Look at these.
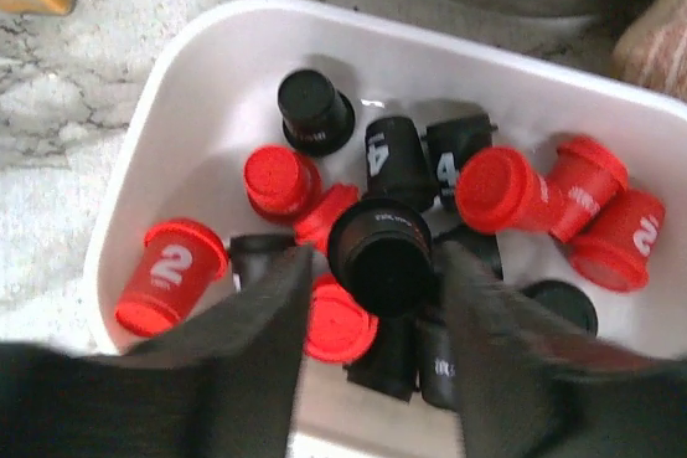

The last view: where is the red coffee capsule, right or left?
left

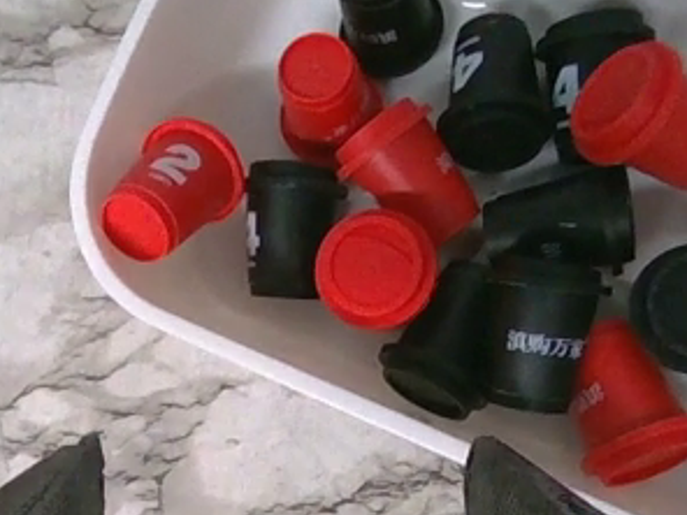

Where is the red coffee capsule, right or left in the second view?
right

